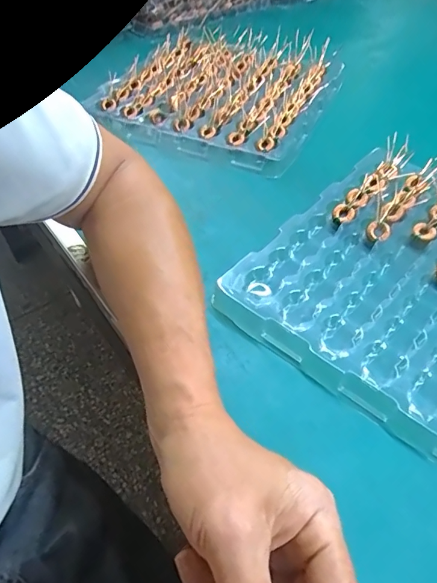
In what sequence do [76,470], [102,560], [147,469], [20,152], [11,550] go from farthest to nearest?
[147,469] → [76,470] → [102,560] → [11,550] → [20,152]

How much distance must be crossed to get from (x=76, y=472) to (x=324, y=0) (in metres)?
0.963

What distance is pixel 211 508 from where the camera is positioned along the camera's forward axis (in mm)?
200

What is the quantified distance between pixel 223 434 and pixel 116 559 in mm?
212

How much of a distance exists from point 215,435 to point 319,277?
0.196m

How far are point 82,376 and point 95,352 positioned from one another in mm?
75

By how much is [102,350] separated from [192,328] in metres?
0.942

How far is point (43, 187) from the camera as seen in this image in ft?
0.977

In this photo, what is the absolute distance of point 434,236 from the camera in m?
0.404

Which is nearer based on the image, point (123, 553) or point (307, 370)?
point (307, 370)

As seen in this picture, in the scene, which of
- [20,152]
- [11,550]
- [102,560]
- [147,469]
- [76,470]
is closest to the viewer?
[20,152]

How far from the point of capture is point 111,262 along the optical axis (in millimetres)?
317

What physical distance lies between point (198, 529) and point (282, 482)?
46 millimetres

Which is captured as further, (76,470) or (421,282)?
(76,470)

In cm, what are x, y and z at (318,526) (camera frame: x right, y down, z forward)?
(4.7, 11.0, 20.4)

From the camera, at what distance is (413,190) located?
0.448 m

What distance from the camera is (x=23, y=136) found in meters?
0.280

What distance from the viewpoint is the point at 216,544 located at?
0.629 feet

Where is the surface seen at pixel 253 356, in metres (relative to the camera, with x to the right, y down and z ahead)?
(0.027, 0.051, 0.338)

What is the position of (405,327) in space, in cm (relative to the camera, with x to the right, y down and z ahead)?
(15.4, 2.9, 35.7)

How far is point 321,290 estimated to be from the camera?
1.266 feet

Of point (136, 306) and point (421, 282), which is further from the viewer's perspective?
point (421, 282)

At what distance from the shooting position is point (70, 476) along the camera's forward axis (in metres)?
0.405
